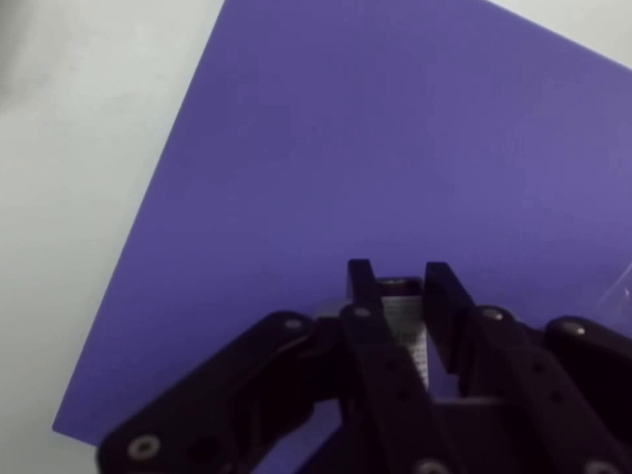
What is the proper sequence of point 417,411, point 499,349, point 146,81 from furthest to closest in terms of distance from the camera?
point 146,81, point 499,349, point 417,411

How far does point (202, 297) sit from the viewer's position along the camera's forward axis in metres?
0.222

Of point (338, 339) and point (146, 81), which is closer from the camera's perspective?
point (338, 339)

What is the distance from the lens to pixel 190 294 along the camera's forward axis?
222 mm

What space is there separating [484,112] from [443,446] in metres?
0.177

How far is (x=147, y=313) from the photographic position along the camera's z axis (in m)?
0.222

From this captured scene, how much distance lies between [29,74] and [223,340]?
146 mm

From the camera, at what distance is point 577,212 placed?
8.75 inches

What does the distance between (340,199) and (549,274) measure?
103 mm

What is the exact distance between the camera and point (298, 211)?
0.719 feet

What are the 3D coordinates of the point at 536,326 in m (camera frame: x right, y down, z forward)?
(0.103, 0.042, 0.226)

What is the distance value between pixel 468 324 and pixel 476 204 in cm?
10.7

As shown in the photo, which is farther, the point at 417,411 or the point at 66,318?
the point at 66,318

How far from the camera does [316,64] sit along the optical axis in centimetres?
21.4

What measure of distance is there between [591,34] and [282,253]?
170mm

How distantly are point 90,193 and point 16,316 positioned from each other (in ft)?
0.220

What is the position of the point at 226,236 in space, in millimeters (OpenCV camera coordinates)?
(-41, 0, 219)

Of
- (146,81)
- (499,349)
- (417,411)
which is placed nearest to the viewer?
(417,411)

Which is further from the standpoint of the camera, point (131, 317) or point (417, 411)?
point (131, 317)

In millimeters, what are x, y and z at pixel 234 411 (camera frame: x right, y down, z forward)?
(-16, 34, 93)

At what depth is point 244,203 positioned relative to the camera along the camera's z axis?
218 mm

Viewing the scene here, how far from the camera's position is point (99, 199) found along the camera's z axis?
218mm

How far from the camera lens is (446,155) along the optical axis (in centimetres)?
21.8
